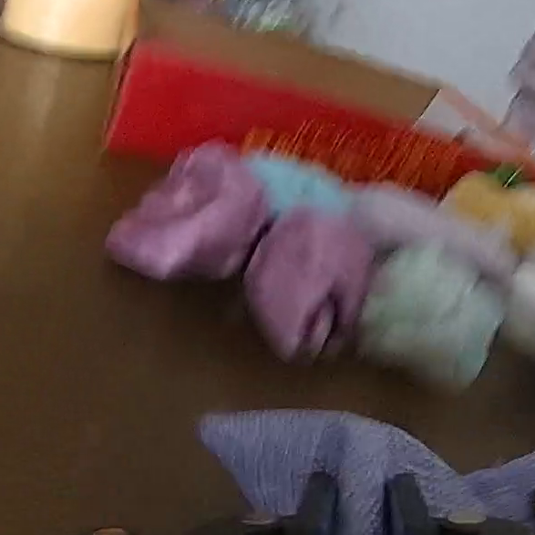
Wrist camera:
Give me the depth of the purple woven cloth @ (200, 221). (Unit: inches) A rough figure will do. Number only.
12
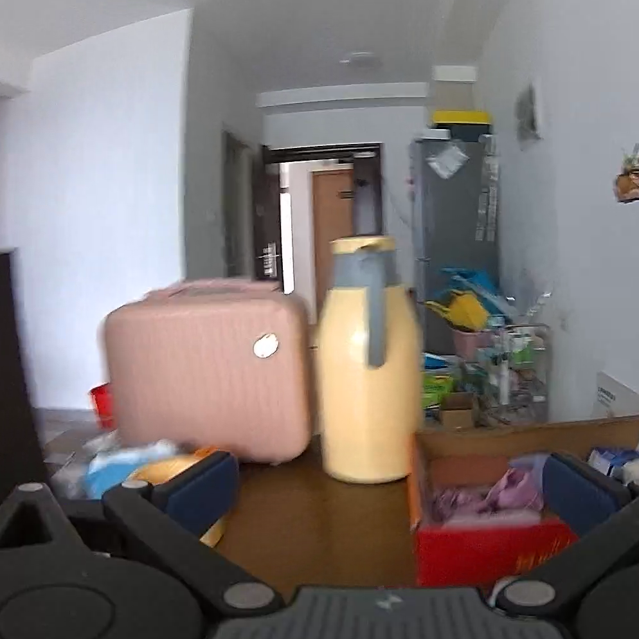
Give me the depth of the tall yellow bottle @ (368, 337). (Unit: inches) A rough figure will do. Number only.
21
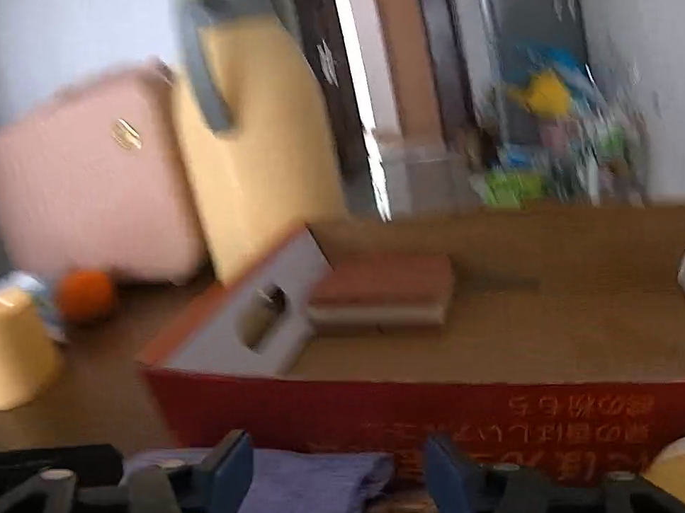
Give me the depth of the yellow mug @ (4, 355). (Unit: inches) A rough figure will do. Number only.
15
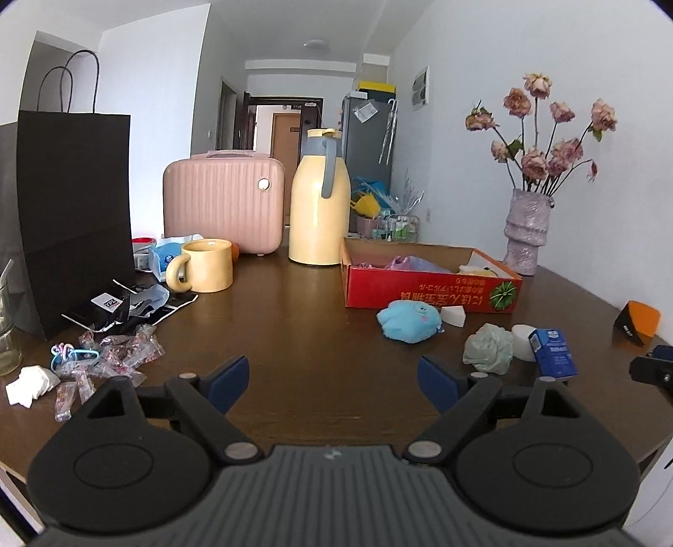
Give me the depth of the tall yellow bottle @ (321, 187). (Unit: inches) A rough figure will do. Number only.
26
